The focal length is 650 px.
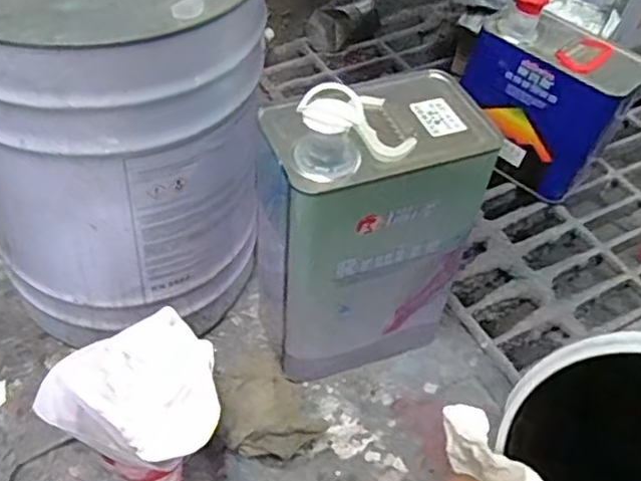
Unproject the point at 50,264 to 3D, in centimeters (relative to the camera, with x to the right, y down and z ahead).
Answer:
(-22.9, 2.0, 53.9)

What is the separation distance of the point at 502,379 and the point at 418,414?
0.315 feet

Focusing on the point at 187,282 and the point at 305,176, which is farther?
the point at 187,282

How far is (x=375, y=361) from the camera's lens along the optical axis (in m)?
0.65

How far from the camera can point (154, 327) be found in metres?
0.51

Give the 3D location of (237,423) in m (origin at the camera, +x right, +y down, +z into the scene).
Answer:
(-0.074, 0.162, 0.573)

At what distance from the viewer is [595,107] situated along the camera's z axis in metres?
0.72

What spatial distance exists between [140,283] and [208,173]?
0.396 ft

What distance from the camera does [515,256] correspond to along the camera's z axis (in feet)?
2.43

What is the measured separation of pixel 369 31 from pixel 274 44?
0.15 m

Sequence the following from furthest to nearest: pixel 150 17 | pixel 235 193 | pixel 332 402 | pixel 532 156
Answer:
1. pixel 532 156
2. pixel 332 402
3. pixel 235 193
4. pixel 150 17

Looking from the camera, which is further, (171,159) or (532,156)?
(532,156)

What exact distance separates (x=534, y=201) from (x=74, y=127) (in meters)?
0.56

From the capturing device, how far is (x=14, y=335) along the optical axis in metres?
0.63

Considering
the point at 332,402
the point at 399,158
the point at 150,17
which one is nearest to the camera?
the point at 150,17

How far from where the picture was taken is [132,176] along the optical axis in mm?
470

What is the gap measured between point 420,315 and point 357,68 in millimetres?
451

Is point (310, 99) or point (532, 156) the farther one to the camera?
point (532, 156)

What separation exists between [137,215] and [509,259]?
42.5cm

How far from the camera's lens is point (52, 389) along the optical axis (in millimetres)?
457

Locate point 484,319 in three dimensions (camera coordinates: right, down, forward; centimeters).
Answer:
(17.3, 8.4, 70.7)

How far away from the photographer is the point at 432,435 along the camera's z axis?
0.60 meters

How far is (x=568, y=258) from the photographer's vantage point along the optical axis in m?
0.76
